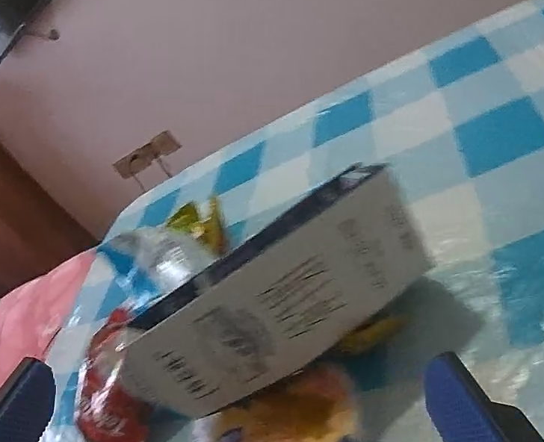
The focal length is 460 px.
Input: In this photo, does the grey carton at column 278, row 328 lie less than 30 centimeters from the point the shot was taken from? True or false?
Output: true
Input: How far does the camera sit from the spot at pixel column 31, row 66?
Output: around 159.2 centimeters
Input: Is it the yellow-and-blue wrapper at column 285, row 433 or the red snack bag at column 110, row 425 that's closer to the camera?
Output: the yellow-and-blue wrapper
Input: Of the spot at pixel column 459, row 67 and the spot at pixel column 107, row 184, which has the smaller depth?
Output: the spot at pixel column 459, row 67
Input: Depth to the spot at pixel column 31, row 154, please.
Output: around 193.4 centimeters
